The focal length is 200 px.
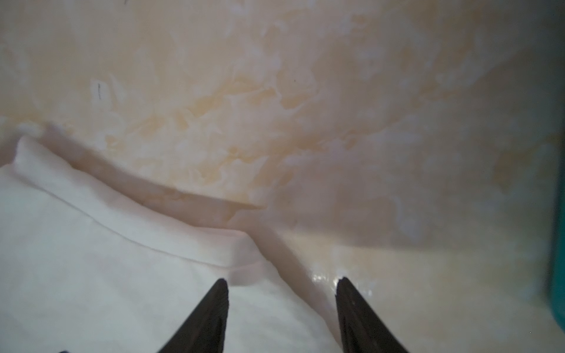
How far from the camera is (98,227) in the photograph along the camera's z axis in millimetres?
122

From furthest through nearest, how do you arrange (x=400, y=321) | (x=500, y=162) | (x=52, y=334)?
(x=52, y=334) > (x=400, y=321) > (x=500, y=162)

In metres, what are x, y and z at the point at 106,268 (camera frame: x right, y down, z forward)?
(-0.113, 0.057, 0.128)

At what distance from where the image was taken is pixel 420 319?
11.7 cm

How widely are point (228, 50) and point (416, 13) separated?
9.1 cm

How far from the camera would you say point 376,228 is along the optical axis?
0.11 m

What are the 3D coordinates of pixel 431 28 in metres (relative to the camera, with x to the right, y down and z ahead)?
(0.070, -0.064, 0.091)

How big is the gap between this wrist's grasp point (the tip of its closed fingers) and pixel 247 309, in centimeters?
4.3

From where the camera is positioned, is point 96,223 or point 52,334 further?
point 52,334

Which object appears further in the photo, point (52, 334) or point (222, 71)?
point (52, 334)

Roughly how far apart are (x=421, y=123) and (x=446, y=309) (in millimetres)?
102

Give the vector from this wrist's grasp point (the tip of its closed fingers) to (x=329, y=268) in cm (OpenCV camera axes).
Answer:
(3.0, 0.1, 2.3)

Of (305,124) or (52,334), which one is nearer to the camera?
(305,124)

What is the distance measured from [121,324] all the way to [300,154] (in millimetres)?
166

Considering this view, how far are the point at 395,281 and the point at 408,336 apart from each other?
0.04m

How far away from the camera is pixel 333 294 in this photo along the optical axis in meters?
0.12

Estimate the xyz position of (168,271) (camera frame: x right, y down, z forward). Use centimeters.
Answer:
(-6.9, 5.6, 12.2)

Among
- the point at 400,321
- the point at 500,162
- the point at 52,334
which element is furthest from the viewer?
the point at 52,334

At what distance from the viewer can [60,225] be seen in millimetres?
125

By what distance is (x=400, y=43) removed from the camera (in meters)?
0.09

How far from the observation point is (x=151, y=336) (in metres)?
0.14

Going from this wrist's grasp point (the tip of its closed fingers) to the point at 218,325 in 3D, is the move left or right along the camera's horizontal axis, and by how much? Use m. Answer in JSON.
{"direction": "left", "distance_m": 0.024}

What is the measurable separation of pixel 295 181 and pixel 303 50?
0.06 m

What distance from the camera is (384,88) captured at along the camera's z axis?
9.8cm

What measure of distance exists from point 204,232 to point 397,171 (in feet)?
0.37

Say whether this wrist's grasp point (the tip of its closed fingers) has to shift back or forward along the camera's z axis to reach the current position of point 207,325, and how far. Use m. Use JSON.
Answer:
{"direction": "back", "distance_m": 0.025}

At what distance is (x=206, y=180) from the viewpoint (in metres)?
0.12
